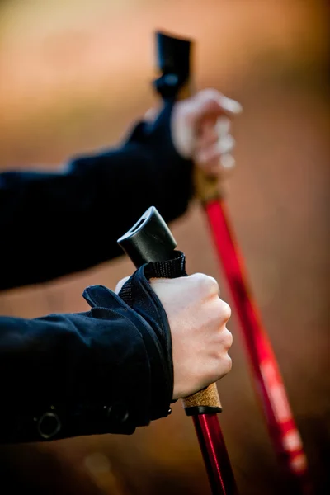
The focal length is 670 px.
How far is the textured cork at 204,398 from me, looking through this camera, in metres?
The camera is 0.531m from the textured cork at 204,398.
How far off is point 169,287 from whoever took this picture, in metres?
Somewhere near 0.520m.
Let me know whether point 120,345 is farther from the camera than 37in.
No.
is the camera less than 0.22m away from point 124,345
No.
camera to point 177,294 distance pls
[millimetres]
I'd say 516mm.
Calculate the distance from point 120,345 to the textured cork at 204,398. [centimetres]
Straight line: 8.8cm.
